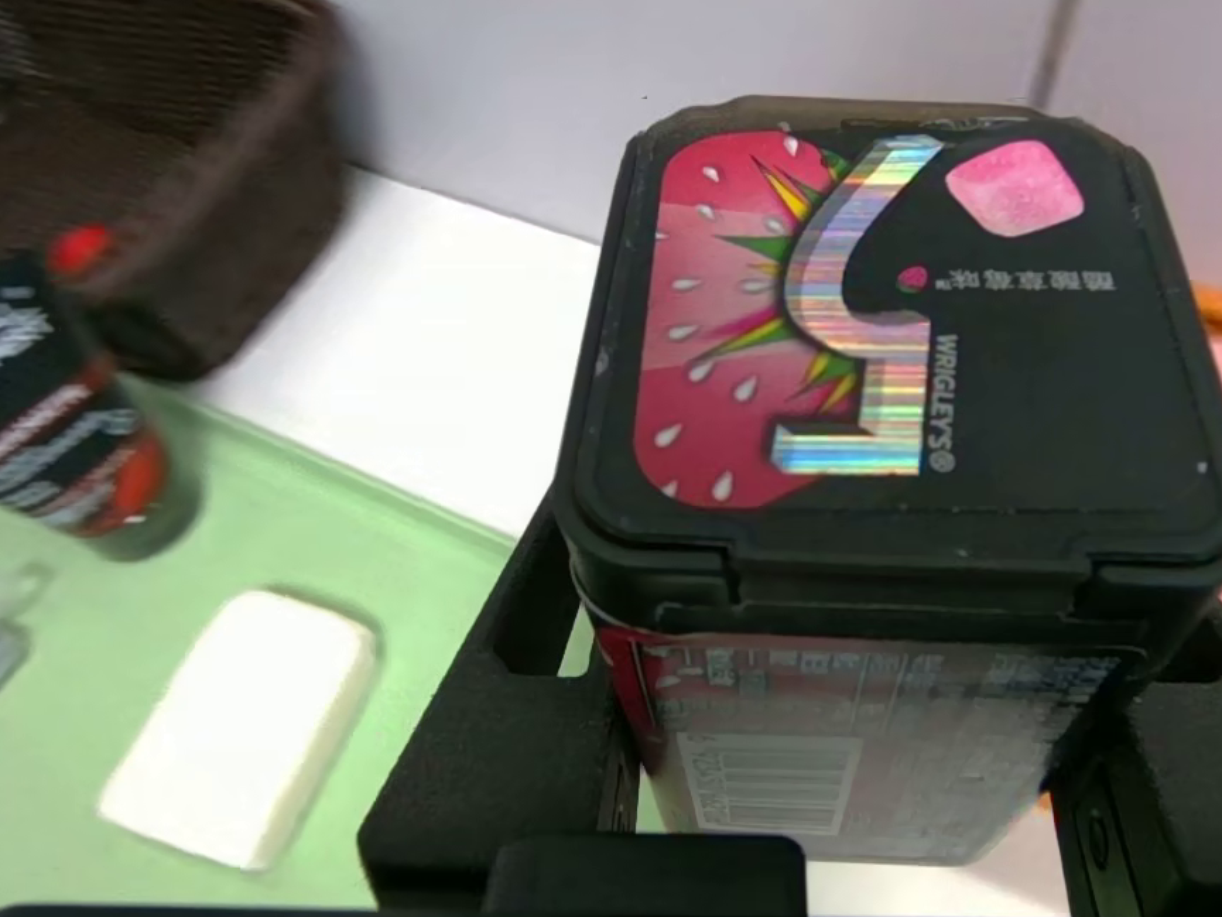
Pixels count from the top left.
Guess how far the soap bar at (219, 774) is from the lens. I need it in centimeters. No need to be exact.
It's about 30 centimeters away.

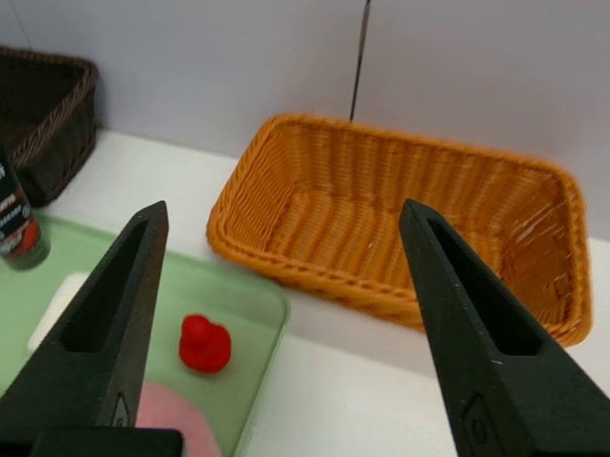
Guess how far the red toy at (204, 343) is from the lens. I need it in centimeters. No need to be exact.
It's about 37 centimeters away.

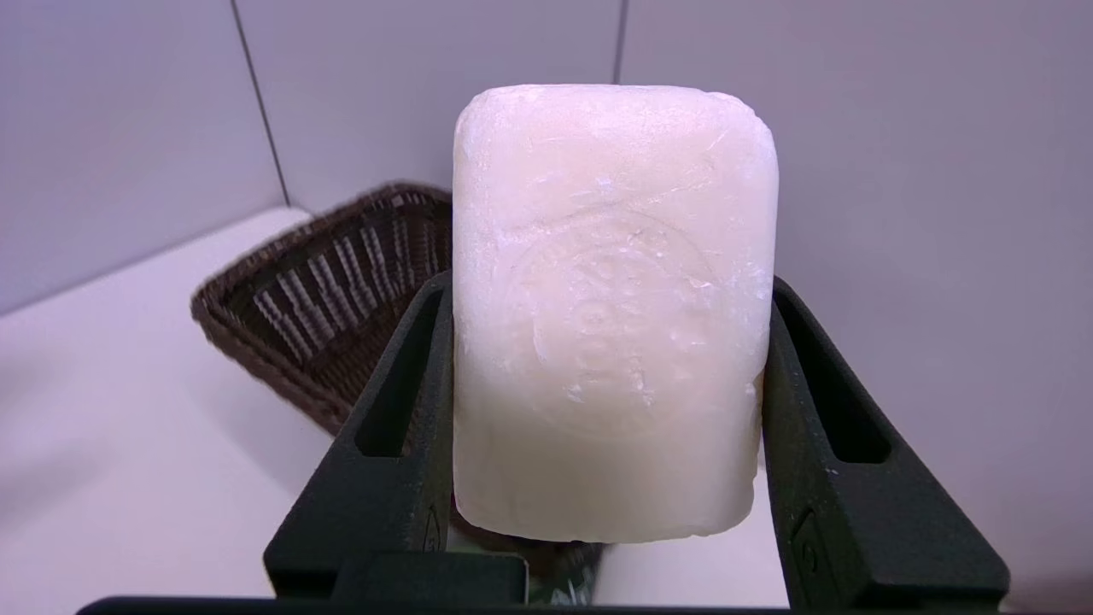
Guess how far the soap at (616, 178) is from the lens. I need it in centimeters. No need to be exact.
It's about 10 centimeters away.

